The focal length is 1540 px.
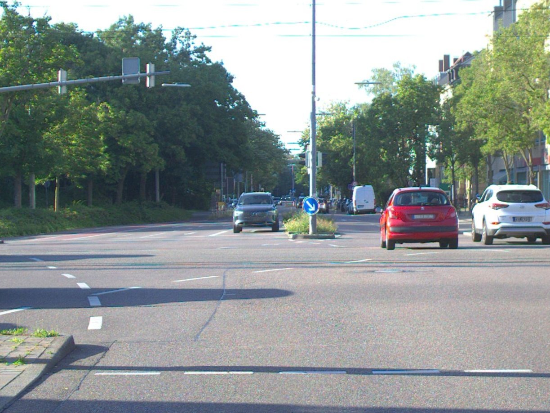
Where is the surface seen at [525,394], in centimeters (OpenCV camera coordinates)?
(174, 129, 1062)

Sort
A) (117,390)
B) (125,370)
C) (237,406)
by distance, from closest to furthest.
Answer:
(237,406), (117,390), (125,370)

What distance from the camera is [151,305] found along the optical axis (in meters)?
18.3

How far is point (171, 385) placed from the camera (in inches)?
444

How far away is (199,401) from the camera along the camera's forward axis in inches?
412

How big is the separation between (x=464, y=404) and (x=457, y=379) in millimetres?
1401

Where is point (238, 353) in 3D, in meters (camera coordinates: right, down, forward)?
(-0.31, 1.24, 13.16)

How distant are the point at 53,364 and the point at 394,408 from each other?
131 inches

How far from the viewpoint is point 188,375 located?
1183 centimetres

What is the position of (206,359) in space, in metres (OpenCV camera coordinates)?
(-0.56, 1.26, 12.82)

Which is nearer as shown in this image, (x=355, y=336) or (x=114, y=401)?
(x=114, y=401)

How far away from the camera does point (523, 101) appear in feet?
246

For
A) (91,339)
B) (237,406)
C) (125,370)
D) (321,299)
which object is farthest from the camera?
(321,299)

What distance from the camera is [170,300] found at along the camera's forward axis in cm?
1900

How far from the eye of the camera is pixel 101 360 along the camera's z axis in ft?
42.2

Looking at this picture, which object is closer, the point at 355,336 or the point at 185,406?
the point at 185,406

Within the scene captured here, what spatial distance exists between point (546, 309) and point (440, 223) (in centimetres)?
1787

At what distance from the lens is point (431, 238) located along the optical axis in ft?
116

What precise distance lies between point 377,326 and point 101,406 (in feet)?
17.8

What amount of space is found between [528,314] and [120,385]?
20.7 ft

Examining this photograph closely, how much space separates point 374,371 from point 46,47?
6713 cm

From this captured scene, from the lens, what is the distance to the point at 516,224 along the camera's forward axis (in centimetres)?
4051

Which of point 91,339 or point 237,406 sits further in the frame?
point 91,339
